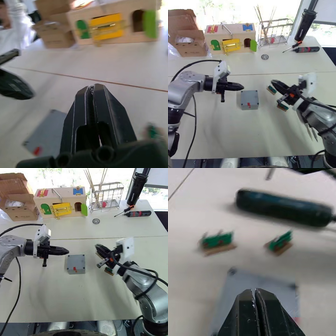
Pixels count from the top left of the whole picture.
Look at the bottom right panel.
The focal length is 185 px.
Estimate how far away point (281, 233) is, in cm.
31.1
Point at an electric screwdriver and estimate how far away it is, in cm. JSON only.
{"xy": [285, 208], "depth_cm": 31.3}
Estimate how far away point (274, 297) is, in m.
0.078
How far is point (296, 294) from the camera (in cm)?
24.6
